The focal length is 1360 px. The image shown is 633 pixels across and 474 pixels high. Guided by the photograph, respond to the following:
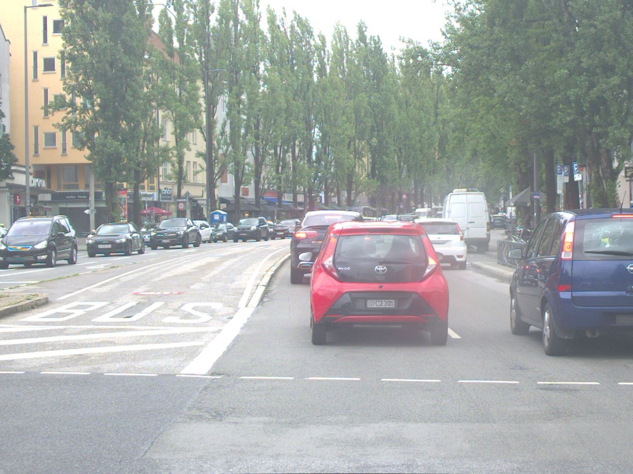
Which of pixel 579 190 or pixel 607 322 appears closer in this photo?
pixel 607 322

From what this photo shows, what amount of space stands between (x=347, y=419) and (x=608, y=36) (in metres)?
38.7

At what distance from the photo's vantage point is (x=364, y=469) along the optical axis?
8252 mm

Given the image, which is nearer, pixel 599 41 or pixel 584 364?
pixel 584 364

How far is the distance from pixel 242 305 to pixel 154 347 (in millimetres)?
6859

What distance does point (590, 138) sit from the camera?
168 ft

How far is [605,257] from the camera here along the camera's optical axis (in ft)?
46.4

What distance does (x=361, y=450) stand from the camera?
29.2 ft

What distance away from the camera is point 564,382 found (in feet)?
41.3

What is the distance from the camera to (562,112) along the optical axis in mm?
52534

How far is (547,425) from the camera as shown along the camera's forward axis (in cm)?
992

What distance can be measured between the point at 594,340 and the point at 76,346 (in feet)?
19.8

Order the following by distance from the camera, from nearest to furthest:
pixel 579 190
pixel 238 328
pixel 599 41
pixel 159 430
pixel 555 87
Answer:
pixel 159 430 → pixel 238 328 → pixel 599 41 → pixel 555 87 → pixel 579 190

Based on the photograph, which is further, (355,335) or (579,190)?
(579,190)

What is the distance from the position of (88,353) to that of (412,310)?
365 centimetres

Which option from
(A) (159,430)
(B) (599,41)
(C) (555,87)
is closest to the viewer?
(A) (159,430)

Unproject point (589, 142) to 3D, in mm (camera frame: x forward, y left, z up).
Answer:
(50976, -10313, 3541)

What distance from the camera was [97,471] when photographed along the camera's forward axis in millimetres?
8257

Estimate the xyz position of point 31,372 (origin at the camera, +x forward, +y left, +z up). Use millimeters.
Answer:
(13250, 2780, -1316)

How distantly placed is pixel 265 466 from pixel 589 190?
50.8m

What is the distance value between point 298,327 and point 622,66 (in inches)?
1237

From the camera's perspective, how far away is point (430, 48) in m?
51.7

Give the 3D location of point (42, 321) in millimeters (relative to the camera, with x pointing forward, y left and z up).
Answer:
(19472, 3917, -1206)
